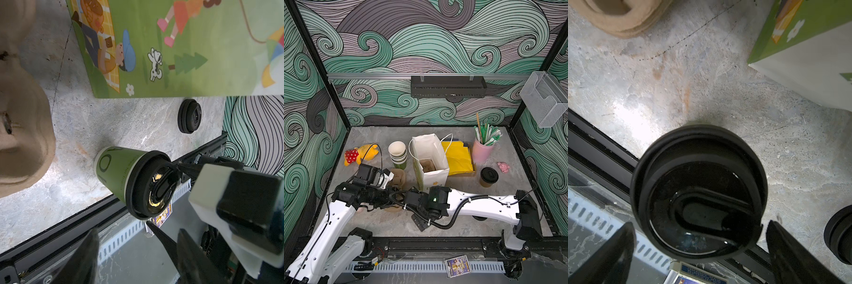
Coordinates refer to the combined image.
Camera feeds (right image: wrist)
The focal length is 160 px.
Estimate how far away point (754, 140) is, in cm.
21.0
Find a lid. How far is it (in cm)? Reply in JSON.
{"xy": [697, 196], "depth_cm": 9.1}
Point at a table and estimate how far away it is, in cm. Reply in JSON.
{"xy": [639, 73], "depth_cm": 18.5}
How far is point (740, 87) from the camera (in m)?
0.192
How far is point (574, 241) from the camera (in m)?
0.236
